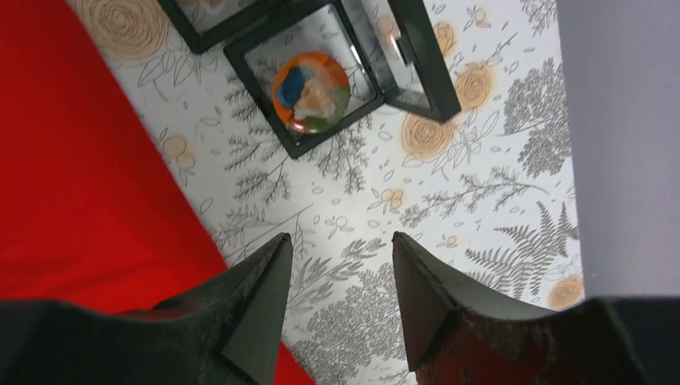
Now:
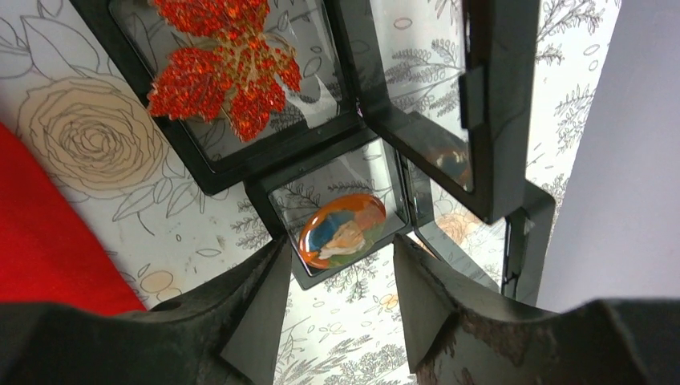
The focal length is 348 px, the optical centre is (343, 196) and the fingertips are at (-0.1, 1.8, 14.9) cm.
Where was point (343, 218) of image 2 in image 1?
[306, 74]
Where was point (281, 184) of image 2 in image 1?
[253, 46]
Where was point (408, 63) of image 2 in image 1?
out of view
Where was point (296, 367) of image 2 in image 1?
[311, 267]
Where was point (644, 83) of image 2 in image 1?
out of view
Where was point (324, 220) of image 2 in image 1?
[289, 74]
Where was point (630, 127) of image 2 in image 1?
out of view
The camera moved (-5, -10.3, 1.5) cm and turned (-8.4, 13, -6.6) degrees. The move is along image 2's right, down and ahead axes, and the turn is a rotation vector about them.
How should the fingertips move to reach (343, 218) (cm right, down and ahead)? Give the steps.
Match in image 1: (306, 74)
Lens distortion: small
With the camera's turn undone = (306, 74) rotated by (8.4, -13, 6.6) degrees = (237, -4)
Shift in y = -4 - 218 = -222 px
Pixels from centre = -4 - 196 = -200 px
Depth = (focal length * move down - pixels from centre * move ahead) / shift = (348 * (-10.3) - (-200) * 1.5) / (-222) = (-3584.4 - (-300)) / (-222) = -3284.4 / (-222) = 14.8 cm
Right of the camera = (x - centre x) * depth / focal length = (343 - 343) * 14.8 / 348 = 0.0 cm
Down from the camera = (y - centre y) * depth / focal length = (218 - 196) * 14.8 / 348 = 0.9 cm
From the fingertips = (right, down, depth) - fingertips = (0.0, 0.9, 14.8) - (-0.1, 1.8, 14.9) = (0.1, -0.9, -0.1) cm
Between the fingers? maybe
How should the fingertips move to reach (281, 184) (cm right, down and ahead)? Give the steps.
Match in image 1: (253, 46)
Lens distortion: small
With the camera's turn undone = (253, 46) rotated by (8.4, -13, 6.6) degrees = (175, -53)
Shift in y = -53 - 184 = -237 px
Pixels from centre = -53 - 196 = -249 px
Depth = (focal length * move down - pixels from centre * move ahead) / shift = (348 * (-10.3) - (-249) * 1.5) / (-237) = (-3584.4 - (-373.5)) / (-237) = -3210.9 / (-237) = 13.5 cm
Right of the camera = (x - centre x) * depth / focal length = (281 - 343) * 13.5 / 348 = -2.4 cm
Down from the camera = (y - centre y) * depth / focal length = (184 - 196) * 13.5 / 348 = -0.5 cm
From the fingertips = (right, down, depth) - fingertips = (-2.4, -0.5, 13.5) - (-0.1, 1.8, 14.9) = (-2.3, -2.3, -1.4) cm
Between the fingers? no
